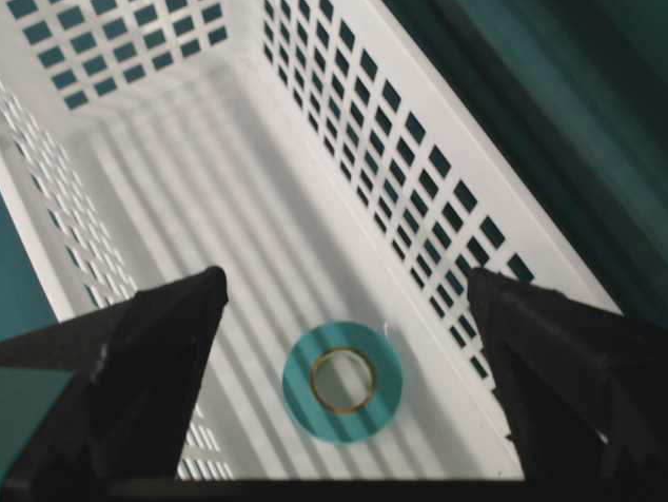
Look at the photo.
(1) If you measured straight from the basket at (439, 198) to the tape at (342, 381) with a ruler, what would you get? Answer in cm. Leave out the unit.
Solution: 10.2
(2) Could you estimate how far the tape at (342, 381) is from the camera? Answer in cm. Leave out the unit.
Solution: 30.8
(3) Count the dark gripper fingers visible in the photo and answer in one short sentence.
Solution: There are two dark gripper fingers visible.
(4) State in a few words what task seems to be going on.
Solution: Picking up or placing a tape roll in a basket
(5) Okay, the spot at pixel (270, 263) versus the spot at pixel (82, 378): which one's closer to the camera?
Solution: spot at pixel (82, 378)
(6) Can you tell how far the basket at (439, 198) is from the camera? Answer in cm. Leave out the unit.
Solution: 25.2
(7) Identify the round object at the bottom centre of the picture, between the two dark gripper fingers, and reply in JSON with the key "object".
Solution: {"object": "roll of teal tape"}
